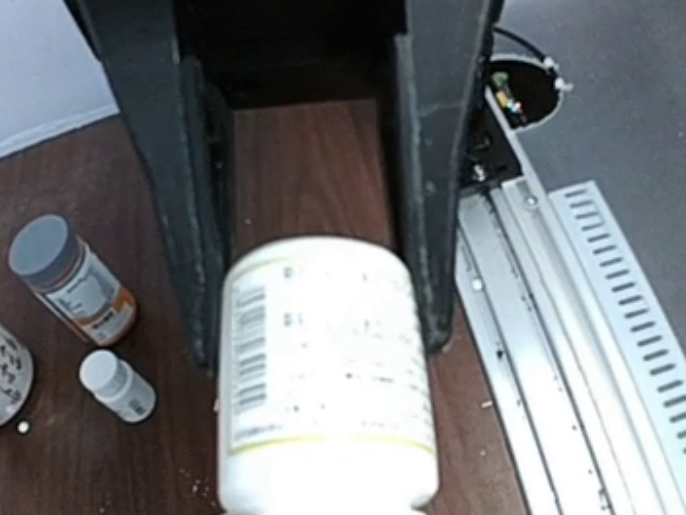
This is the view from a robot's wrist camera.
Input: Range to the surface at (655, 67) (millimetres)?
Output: 538 millimetres.
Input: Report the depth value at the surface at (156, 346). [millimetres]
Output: 486 millimetres.
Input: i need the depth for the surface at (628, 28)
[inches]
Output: 22.6 inches.
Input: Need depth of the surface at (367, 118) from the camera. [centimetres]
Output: 57.9 centimetres.
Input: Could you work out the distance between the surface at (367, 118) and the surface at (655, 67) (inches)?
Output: 10.7 inches.
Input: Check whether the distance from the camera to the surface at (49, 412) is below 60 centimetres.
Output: Yep.
